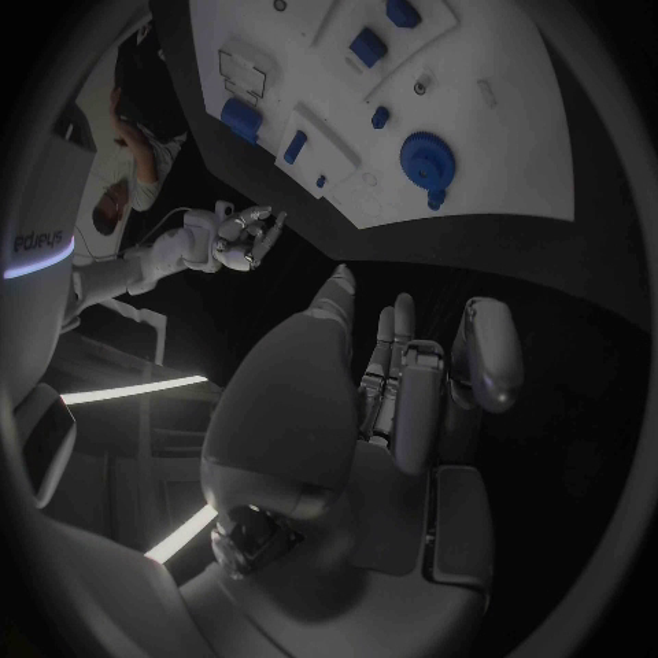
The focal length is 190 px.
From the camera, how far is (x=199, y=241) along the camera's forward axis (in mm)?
329

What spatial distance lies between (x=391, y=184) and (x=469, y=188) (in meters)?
0.106

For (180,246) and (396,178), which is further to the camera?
(180,246)

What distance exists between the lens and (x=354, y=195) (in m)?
0.290

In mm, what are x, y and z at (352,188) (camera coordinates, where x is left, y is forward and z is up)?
(-36, 274, 187)

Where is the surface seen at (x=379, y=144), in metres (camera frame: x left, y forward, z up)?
(-0.055, 0.170, 0.170)

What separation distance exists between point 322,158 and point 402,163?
12.0 cm

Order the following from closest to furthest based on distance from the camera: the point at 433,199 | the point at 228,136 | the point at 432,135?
the point at 432,135
the point at 433,199
the point at 228,136

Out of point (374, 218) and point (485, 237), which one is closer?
point (485, 237)

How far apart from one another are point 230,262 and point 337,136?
0.279 meters

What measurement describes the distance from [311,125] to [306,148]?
46 millimetres

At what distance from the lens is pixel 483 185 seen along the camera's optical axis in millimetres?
130

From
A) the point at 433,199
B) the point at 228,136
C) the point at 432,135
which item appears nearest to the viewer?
the point at 432,135

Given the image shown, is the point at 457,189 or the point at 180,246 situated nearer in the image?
the point at 457,189

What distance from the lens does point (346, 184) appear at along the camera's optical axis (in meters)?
0.276

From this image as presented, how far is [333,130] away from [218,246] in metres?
0.283

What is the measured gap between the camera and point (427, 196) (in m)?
0.199

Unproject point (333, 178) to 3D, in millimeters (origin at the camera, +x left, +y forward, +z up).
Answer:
(-4, 256, 189)

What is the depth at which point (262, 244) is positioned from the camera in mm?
334

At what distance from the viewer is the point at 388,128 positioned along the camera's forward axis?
0.471 ft

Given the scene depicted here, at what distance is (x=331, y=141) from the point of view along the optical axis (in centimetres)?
18.9

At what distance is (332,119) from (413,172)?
0.108m

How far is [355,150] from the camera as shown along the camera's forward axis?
0.196 meters
